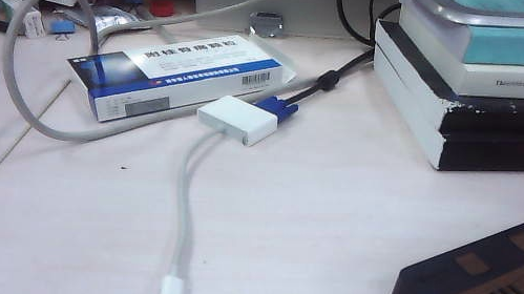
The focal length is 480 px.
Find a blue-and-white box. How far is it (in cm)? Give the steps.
Location: (176, 69)
Edges: (82, 91), (280, 59)
Span in pixels = √((280 - 82)² + (91 - 59)²) = 201 px
Real span ≈ 19.8 cm
Distance from the camera = focal length · real span / span in pixels = 480 · 19.8 / 201 = 47.3 cm
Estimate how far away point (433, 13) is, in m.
0.405
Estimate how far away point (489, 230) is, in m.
0.328
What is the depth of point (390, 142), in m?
0.416
